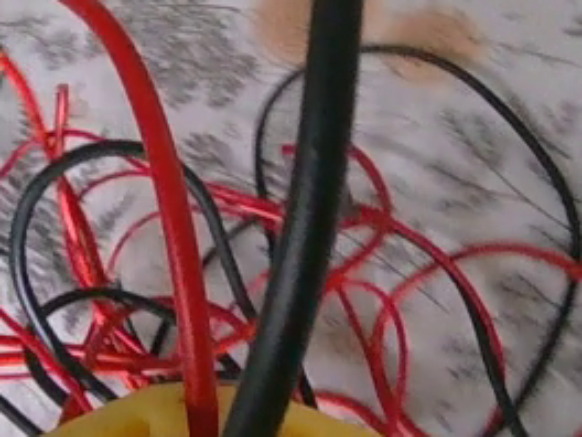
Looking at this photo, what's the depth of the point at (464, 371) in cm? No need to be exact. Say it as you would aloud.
twenty-five centimetres
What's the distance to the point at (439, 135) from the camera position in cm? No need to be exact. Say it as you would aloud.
twenty-seven centimetres
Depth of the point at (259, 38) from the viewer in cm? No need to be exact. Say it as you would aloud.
thirty centimetres
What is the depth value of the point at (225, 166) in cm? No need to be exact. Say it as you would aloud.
twenty-eight centimetres
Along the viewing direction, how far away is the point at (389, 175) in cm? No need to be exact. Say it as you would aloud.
twenty-seven centimetres
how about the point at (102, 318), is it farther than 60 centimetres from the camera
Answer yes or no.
no
